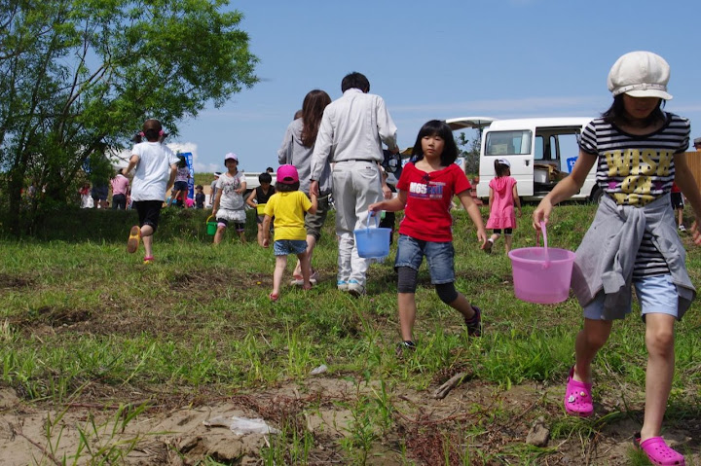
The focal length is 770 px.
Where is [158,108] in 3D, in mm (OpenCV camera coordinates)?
(-3273, -2121, 13180)

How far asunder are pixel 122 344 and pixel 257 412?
1705 millimetres

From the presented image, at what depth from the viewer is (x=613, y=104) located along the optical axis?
337 cm

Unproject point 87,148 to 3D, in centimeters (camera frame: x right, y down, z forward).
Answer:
(-452, -145, 1327)

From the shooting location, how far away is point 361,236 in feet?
20.0

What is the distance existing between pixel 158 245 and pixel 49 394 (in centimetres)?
834

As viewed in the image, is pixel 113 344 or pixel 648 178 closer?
pixel 648 178

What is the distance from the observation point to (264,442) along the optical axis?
10.7 feet

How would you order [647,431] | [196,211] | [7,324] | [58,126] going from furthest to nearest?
[196,211], [58,126], [7,324], [647,431]

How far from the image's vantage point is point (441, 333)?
4645mm

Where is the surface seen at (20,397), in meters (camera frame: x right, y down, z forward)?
(-1.58, 0.79, 3.71)

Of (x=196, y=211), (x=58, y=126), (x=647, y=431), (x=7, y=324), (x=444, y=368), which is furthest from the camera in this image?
(x=196, y=211)

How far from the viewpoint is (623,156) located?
3348 mm

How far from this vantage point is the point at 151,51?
13195 mm

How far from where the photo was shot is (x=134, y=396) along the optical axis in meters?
3.89

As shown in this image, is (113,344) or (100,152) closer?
(113,344)

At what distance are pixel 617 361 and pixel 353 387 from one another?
1502 millimetres

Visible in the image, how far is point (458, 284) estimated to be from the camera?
7719 mm

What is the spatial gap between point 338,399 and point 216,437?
0.77m

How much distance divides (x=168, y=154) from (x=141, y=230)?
962 mm

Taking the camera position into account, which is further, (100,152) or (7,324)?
(100,152)

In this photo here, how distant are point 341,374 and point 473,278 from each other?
13.7 feet

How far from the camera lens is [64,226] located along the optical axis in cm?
1445
